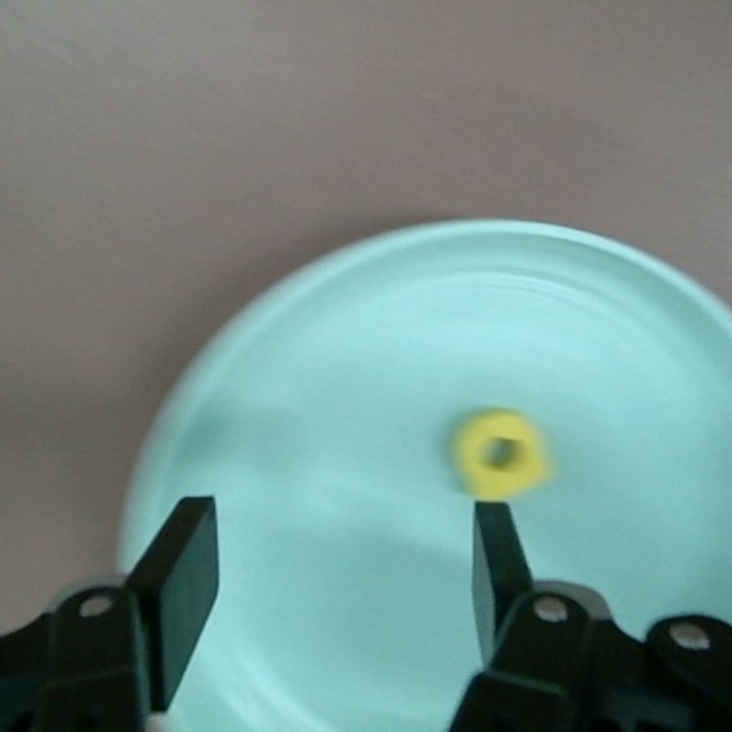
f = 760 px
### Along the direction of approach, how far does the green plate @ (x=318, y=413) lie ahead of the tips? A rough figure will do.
Approx. 0.06 meters.

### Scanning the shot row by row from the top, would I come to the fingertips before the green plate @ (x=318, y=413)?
No.

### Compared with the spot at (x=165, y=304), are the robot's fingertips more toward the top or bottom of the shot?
Bottom.

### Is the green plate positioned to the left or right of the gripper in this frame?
Left.

